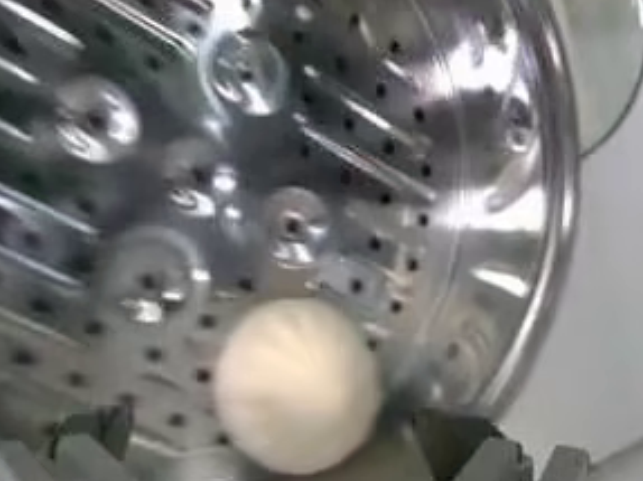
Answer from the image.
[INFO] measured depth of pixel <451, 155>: 38.1 centimeters
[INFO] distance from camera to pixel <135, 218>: 31.8 centimeters
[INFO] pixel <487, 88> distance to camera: 35.8 centimeters
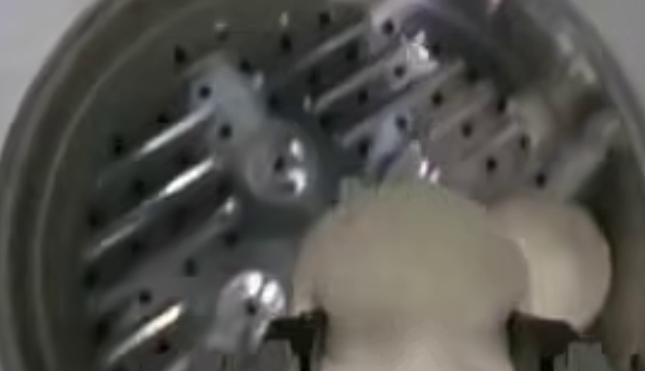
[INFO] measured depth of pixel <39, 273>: 36.0 centimeters
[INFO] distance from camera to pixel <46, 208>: 36.9 centimeters
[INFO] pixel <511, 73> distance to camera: 42.6 centimeters
